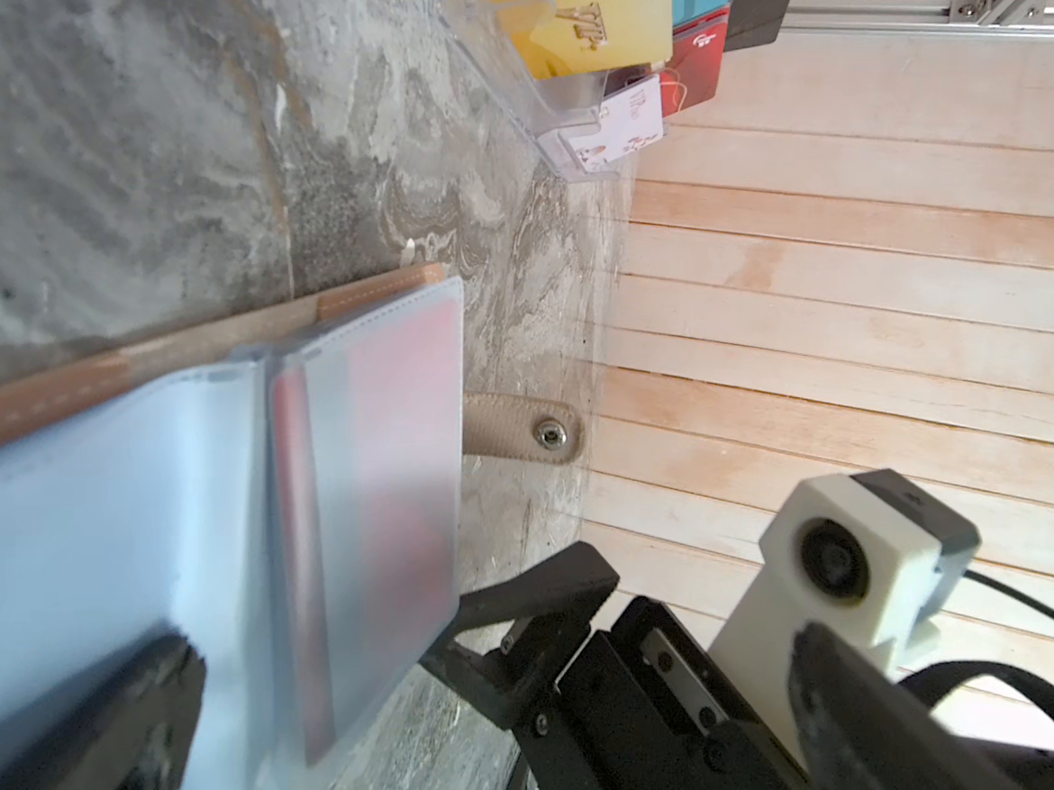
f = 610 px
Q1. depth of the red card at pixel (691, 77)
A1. 0.283 m

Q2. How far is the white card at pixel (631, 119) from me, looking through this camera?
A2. 0.282 m

